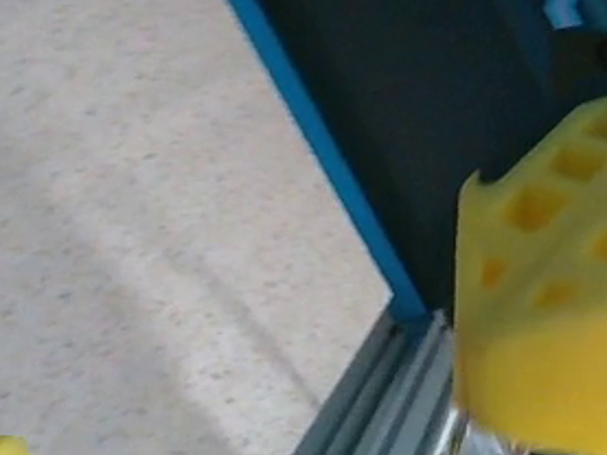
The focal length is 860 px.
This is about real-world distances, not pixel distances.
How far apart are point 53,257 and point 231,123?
200 millimetres

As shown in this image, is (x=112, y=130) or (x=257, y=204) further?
(x=257, y=204)

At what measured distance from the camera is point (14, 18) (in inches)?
17.79

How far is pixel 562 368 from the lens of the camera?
0.112 m

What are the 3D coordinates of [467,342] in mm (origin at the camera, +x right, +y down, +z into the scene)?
(22, 15, 115)

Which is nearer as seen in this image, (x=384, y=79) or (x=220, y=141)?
(x=220, y=141)

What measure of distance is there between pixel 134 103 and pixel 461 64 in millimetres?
275

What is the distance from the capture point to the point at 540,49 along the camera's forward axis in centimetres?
63.1

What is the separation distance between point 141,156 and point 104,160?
3.1cm

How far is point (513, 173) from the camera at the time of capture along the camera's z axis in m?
0.139

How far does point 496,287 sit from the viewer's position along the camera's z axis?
12.0 centimetres

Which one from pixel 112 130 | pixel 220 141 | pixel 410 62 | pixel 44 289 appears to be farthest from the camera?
pixel 410 62

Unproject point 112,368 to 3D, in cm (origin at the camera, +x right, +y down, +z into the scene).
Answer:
(-9.0, 6.7, 42.1)

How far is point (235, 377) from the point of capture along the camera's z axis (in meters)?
0.493

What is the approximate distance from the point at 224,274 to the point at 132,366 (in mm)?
103

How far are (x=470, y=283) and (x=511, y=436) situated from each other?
0.072 feet

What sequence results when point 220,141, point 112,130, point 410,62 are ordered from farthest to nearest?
point 410,62 → point 220,141 → point 112,130

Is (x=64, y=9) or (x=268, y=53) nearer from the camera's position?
(x=64, y=9)

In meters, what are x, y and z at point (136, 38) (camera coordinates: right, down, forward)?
(-0.102, -0.118, 0.533)

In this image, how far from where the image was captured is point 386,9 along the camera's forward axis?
0.666 meters

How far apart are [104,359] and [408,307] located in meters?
0.362

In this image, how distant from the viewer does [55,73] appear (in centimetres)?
46.2

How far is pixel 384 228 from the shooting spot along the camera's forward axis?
737 mm
